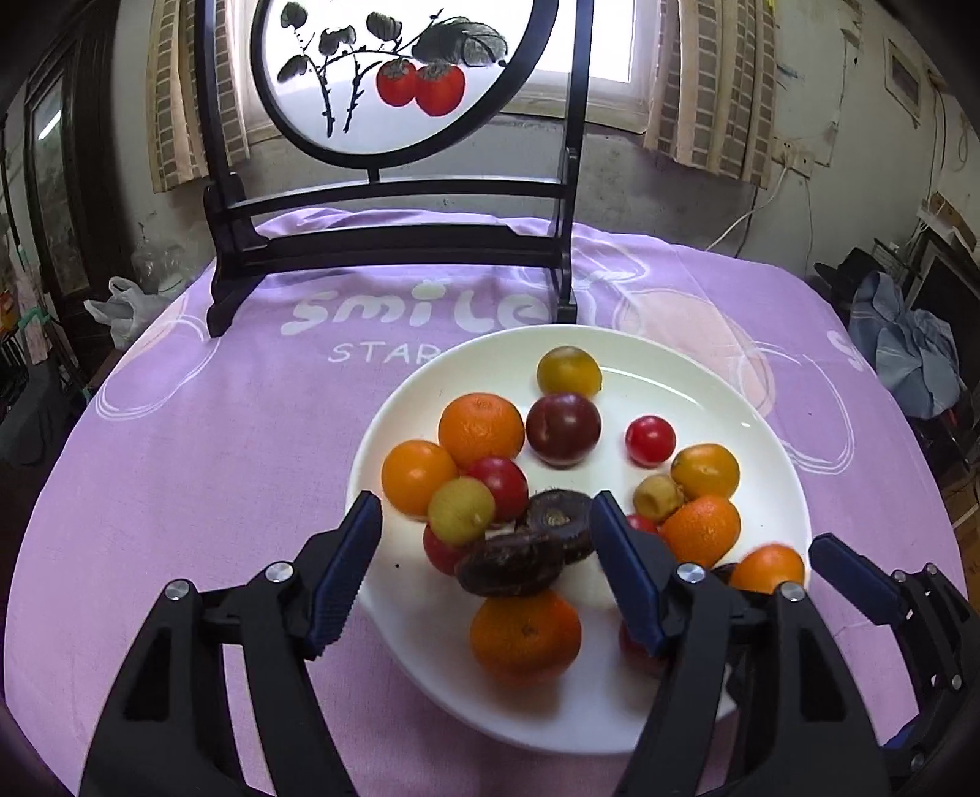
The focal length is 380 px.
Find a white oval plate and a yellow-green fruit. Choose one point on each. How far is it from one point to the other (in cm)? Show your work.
White oval plate: pixel (597, 709), depth ≈ 11.5 cm
Yellow-green fruit: pixel (460, 507), depth ≈ 13.7 cm
Gap in the image plane ≈ 10.7 cm
Depth gap = 13.7 - 11.5 = 2.2 cm
Distance = √(gap in the image plane² + depth gap²) = √(10.7² + 2.2²) = 10.9 cm
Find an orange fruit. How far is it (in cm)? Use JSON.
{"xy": [525, 640], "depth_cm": 11.6}
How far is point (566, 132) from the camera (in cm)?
24.1
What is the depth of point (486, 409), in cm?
19.1
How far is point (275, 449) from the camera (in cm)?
21.4
